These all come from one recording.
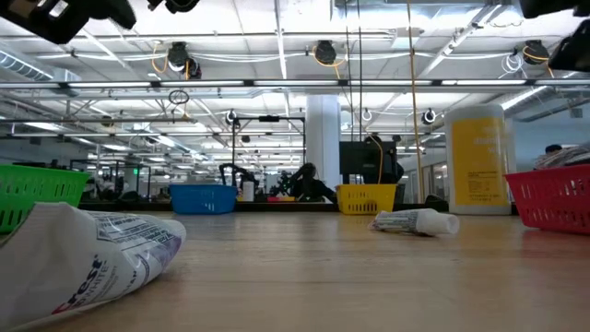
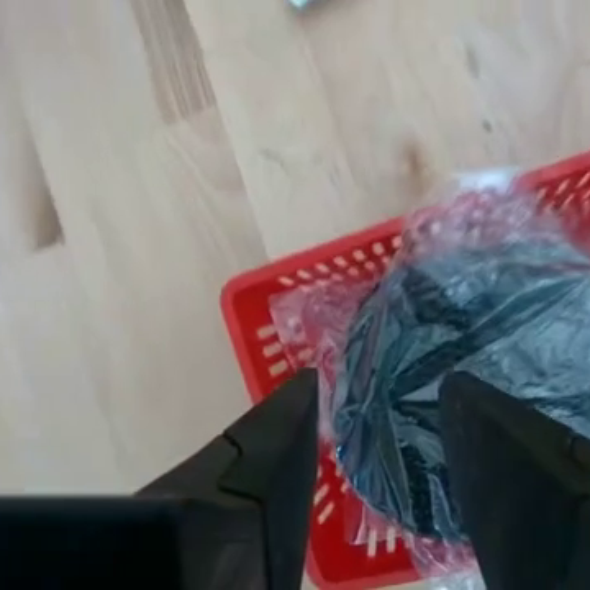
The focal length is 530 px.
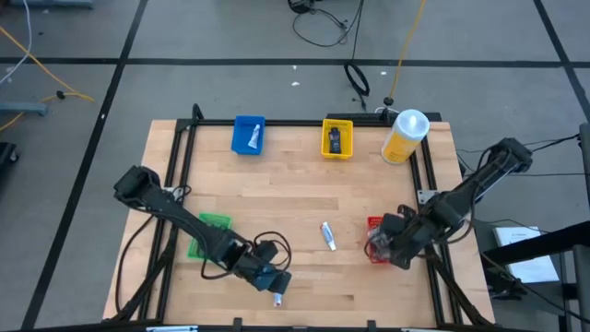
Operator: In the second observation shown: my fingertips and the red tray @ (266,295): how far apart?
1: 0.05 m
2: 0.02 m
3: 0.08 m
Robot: 3
